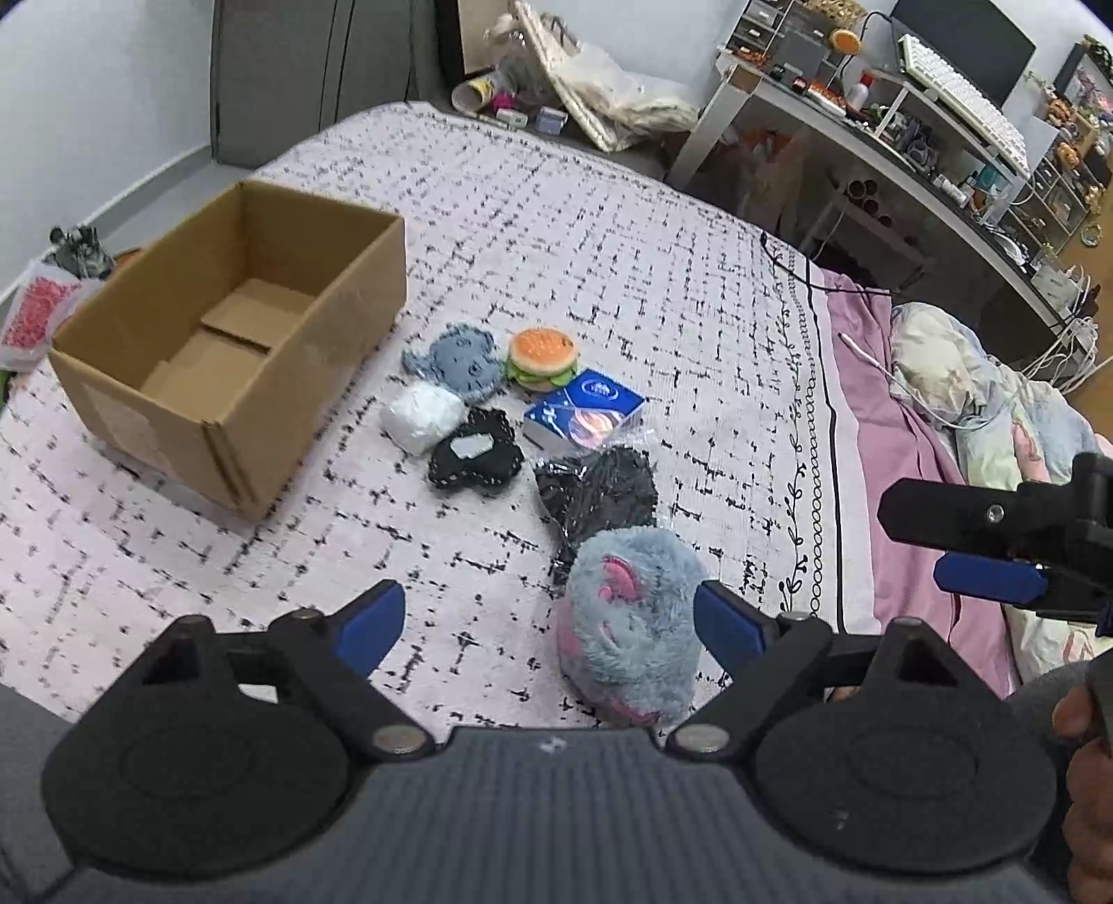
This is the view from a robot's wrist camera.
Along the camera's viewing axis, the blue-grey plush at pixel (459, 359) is 34 cm out.
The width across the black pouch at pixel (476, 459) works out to 5 cm.
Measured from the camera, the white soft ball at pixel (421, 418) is 30 cm away.
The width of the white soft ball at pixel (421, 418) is 5 cm.
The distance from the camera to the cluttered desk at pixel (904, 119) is 65 cm.
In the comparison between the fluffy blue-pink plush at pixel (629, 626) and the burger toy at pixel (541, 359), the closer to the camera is the fluffy blue-pink plush.
